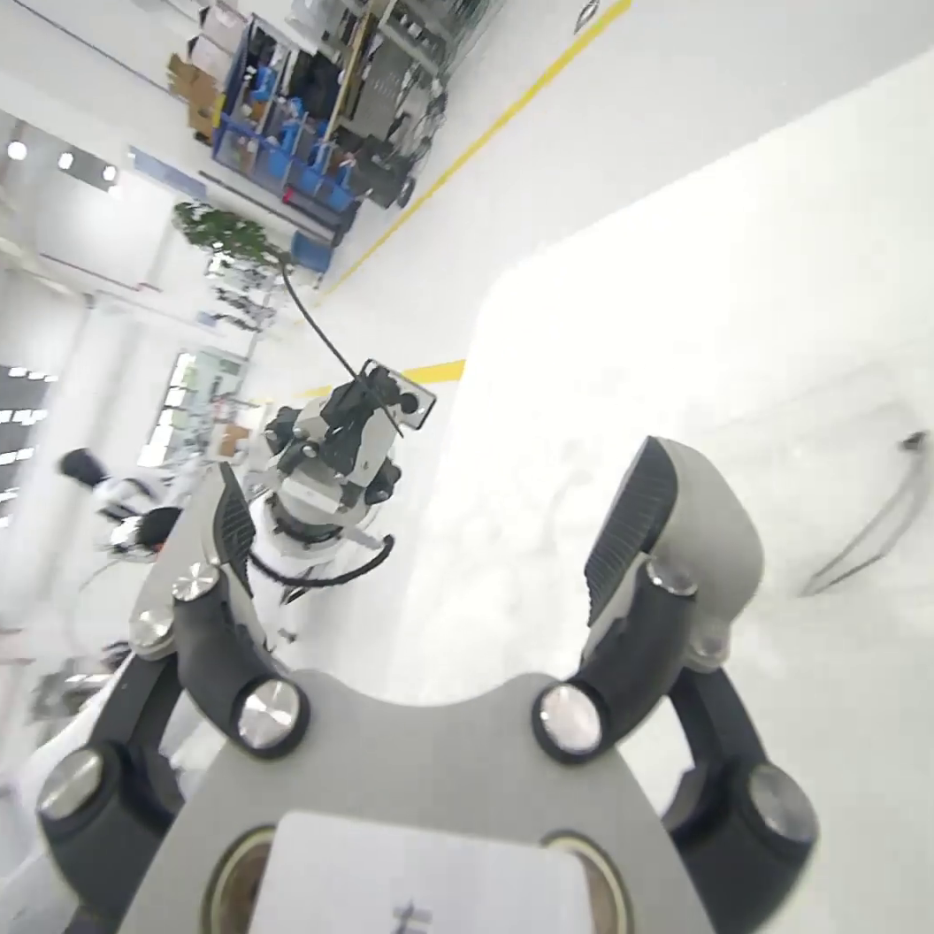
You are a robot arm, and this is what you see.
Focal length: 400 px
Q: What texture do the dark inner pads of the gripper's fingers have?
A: The dark pads are covered in fine parallel ridges.
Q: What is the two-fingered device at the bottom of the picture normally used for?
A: It is a robotic gripper, used for grasping and holding objects.
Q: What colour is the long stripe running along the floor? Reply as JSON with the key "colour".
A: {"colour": "yellow"}
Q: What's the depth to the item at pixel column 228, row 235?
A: Approx. 5.15 metres
